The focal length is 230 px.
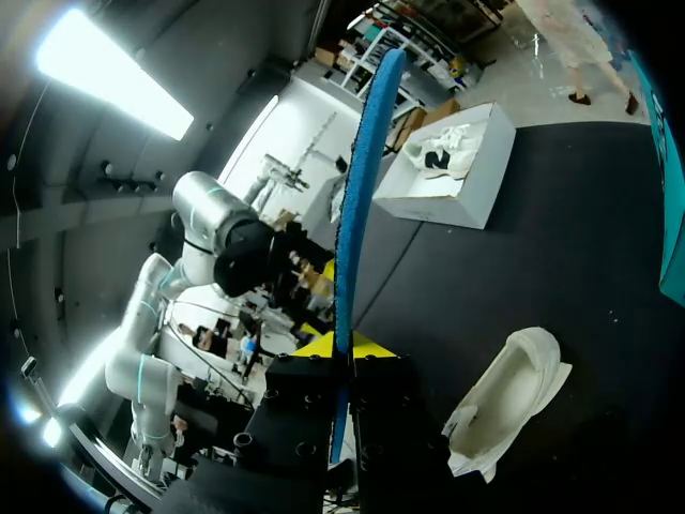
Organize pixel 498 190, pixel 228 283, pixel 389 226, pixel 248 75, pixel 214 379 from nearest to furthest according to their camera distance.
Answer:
pixel 228 283 < pixel 498 190 < pixel 389 226 < pixel 248 75 < pixel 214 379

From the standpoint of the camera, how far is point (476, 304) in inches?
12.77

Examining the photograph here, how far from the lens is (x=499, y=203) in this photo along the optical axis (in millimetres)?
365

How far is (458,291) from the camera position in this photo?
372 millimetres

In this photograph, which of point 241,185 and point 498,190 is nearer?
point 498,190

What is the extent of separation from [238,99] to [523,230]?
17.684ft

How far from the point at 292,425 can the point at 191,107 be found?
4.426 m

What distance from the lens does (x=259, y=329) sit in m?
1.965

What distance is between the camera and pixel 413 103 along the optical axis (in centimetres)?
347.6

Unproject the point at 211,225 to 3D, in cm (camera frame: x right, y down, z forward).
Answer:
(-19.7, -4.0, 29.4)

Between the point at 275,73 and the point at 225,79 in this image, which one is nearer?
the point at 225,79

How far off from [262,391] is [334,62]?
6.603 metres

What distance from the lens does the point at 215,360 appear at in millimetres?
4239

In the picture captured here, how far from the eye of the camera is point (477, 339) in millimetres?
289

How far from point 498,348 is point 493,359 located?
17mm

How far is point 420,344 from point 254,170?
15.582 ft

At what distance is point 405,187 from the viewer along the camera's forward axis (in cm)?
71.4

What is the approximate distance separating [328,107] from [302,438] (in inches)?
210.34

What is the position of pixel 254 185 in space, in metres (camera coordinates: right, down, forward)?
(-0.641, -0.473, 1.477)

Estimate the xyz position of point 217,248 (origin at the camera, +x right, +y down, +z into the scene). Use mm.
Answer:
(-192, -5, 307)

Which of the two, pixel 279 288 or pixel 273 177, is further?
pixel 273 177

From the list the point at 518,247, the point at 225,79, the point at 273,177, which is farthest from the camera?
the point at 225,79

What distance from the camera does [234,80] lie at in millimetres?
3215
